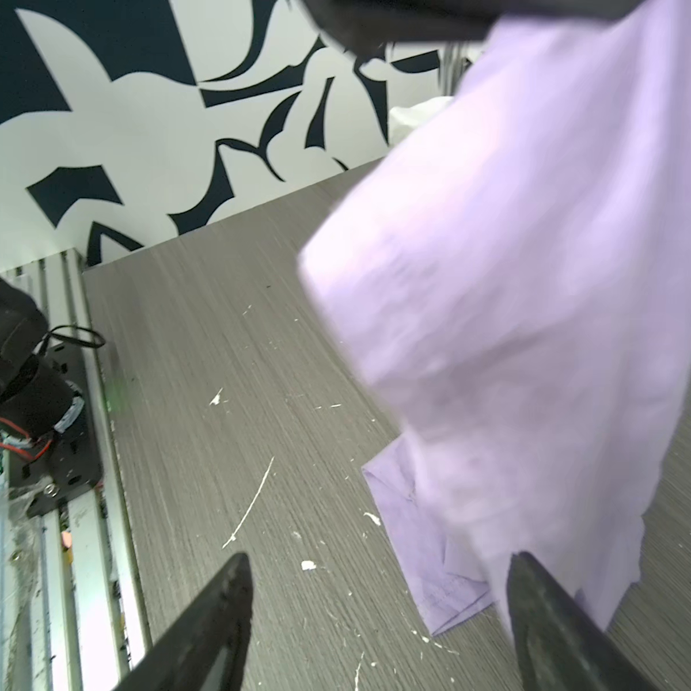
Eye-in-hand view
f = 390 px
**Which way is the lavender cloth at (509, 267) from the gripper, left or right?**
right

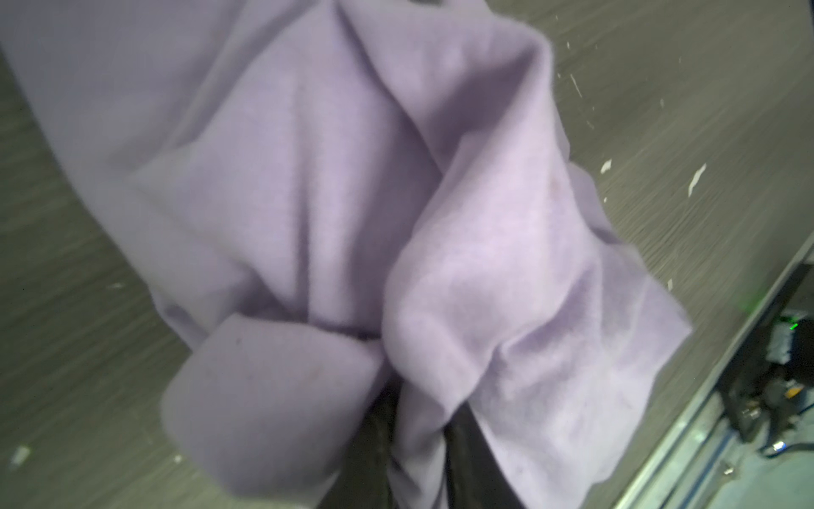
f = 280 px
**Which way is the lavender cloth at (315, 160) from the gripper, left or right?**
left

